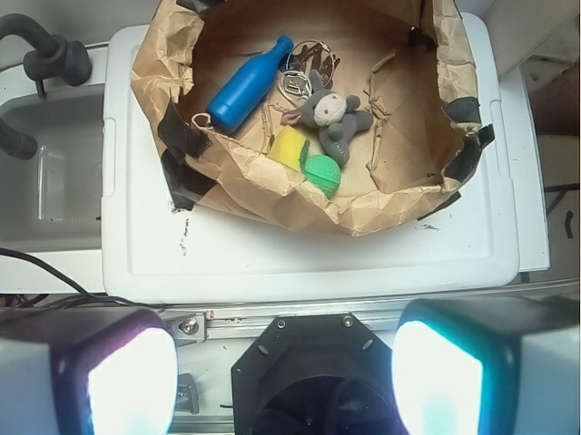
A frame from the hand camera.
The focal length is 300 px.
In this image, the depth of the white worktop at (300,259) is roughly 12.2 inches.
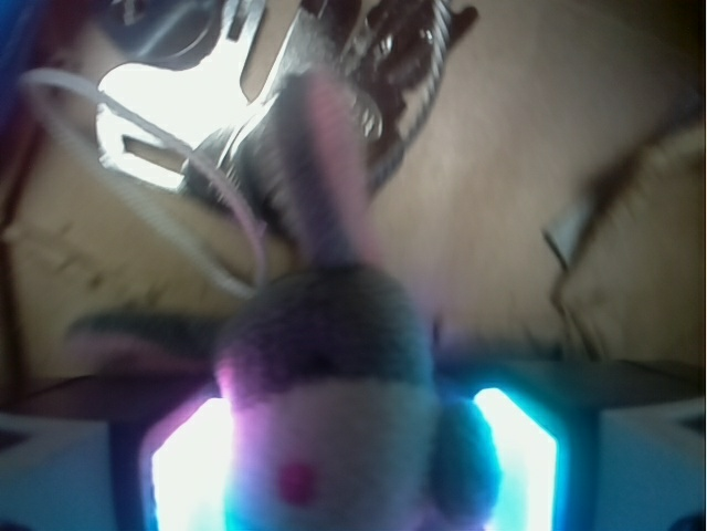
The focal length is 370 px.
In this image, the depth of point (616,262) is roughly 3.2 inches.
